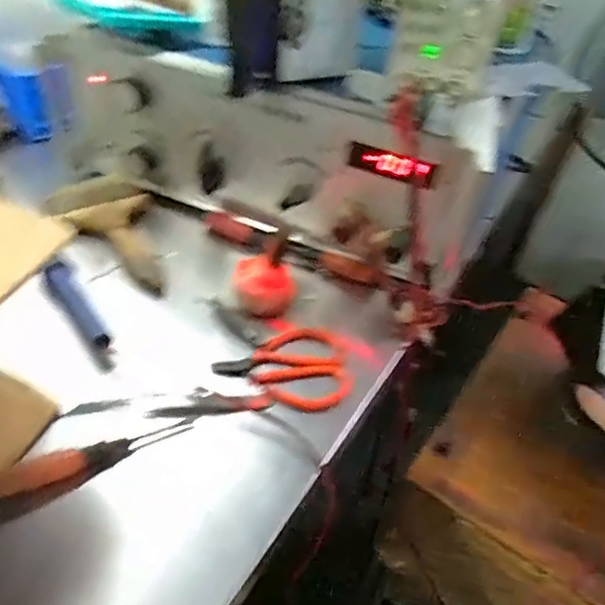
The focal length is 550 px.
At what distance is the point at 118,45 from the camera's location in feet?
1.736

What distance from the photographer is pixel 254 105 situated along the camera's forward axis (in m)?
0.491

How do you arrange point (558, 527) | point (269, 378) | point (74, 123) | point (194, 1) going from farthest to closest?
point (74, 123) > point (194, 1) > point (558, 527) > point (269, 378)

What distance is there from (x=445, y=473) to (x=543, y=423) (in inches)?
4.29

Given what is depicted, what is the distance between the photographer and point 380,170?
0.485 metres

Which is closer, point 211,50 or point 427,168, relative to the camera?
point 427,168

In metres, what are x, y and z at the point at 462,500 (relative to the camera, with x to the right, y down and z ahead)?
(0.148, 0.183, 0.510)

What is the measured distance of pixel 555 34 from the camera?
84.5cm

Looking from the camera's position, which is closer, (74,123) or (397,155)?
(397,155)

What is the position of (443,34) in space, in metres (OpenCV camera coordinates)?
(0.108, -0.206, 0.423)

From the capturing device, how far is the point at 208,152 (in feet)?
1.819

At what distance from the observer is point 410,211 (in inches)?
19.21

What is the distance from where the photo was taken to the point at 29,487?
1.143 ft

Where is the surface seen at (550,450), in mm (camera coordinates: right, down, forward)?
(235, 140, 523)

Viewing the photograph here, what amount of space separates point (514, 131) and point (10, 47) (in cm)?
62.5

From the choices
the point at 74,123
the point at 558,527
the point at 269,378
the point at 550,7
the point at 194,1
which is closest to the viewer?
the point at 269,378

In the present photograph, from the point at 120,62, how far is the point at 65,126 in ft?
0.373

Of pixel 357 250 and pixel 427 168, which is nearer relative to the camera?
pixel 427 168

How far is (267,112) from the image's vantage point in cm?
48.9

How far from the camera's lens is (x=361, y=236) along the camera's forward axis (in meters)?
0.511

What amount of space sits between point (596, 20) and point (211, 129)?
0.734 m

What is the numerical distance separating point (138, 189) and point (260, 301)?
224mm

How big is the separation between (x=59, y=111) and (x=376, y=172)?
1.189ft
